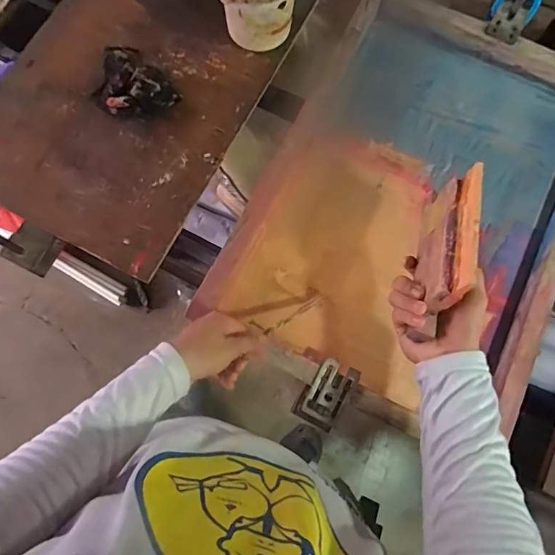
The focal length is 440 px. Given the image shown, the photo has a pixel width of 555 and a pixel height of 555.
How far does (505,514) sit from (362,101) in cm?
60.1

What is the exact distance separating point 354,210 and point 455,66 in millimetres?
325

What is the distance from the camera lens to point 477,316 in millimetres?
469

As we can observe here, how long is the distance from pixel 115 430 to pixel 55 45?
2.244 ft

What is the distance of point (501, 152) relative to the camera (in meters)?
0.71

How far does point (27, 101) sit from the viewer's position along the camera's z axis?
2.332 feet

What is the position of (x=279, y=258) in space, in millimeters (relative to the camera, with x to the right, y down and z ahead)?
(2, -29, 657)

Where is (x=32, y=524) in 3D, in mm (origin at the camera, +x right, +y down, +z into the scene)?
(-205, 207, 360)

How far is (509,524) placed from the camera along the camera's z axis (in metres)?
0.38

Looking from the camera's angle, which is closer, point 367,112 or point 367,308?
point 367,308

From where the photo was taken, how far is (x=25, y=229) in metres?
0.66

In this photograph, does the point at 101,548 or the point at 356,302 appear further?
the point at 356,302

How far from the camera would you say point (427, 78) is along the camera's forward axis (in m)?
0.74

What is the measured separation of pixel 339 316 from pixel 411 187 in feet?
0.78

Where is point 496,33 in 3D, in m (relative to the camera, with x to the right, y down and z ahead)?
(0.369, -0.413, 0.745)

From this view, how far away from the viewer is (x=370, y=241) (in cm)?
65.4

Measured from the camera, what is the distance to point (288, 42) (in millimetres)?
775

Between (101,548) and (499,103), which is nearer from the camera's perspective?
(101,548)

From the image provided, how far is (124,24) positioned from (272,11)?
0.28 m

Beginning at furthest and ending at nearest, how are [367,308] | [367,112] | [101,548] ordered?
[367,112]
[367,308]
[101,548]

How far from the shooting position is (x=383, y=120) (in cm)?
71.9

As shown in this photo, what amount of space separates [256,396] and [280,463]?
3.366 feet

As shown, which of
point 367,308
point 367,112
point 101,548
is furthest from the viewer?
point 367,112
